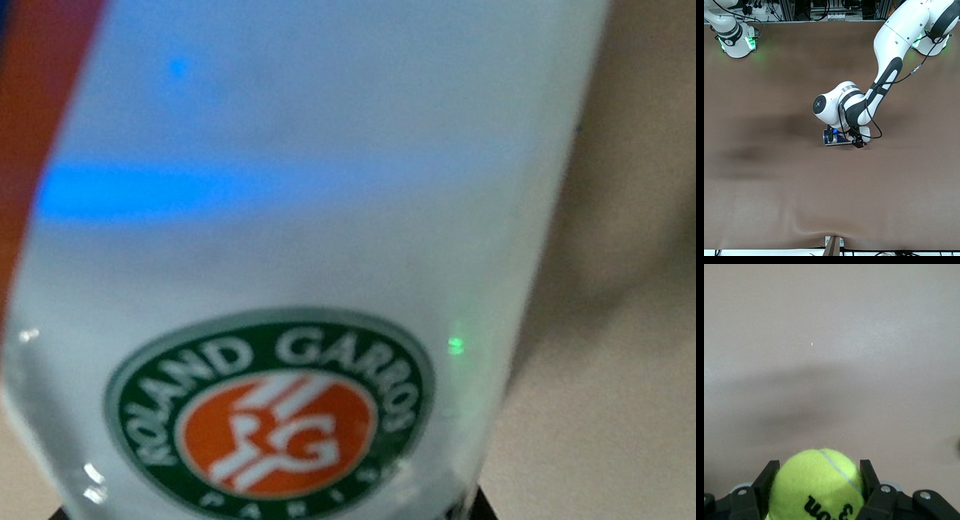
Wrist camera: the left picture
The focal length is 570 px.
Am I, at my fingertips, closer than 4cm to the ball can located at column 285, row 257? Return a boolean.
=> false
